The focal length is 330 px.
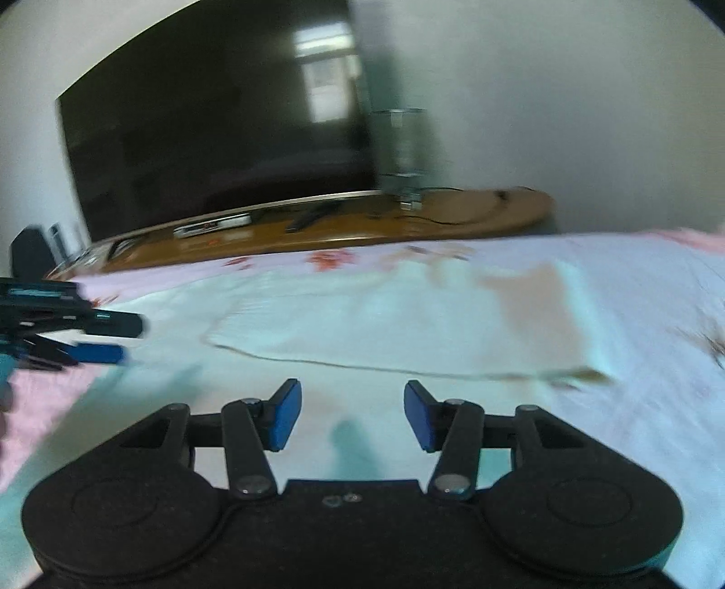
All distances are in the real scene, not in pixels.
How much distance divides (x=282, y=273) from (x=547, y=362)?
0.307 m

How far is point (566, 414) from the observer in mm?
170

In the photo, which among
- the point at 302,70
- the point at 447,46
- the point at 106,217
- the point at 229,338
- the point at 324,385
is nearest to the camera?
the point at 324,385

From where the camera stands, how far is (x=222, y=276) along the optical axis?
0.428 metres

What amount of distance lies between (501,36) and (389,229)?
2.478ft

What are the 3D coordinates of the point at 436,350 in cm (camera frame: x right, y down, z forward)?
(5.9, 3.1, 24.1)

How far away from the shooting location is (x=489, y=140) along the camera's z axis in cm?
90.2

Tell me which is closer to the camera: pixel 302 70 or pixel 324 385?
pixel 324 385

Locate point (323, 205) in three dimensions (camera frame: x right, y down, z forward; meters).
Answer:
(-0.088, -0.283, 0.911)

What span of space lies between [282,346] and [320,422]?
0.090 meters

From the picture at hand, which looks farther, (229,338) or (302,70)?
(302,70)

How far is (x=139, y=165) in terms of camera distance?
2.850 ft

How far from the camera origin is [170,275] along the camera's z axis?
0.469 meters

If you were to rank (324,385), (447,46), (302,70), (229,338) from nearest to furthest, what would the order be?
(324,385)
(229,338)
(302,70)
(447,46)

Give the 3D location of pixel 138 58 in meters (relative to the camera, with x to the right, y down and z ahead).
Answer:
(-0.674, -0.778, 0.666)

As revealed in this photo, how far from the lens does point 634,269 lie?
0.297 m

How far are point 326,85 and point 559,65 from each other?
0.746 meters

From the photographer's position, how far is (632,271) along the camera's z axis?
294 mm

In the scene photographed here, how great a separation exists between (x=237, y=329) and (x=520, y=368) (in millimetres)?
243

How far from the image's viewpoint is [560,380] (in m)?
0.195

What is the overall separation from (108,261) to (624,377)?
1.385m

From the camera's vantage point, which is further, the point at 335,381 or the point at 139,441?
the point at 335,381

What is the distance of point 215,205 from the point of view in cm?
91.4
